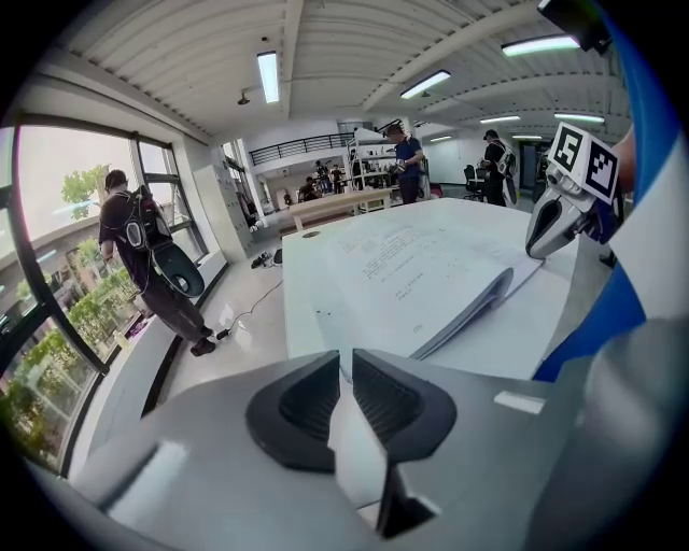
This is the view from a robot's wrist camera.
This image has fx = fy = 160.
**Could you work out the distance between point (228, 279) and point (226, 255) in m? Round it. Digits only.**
0.7

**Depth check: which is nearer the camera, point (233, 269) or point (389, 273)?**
point (389, 273)

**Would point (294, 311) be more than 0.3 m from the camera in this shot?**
No

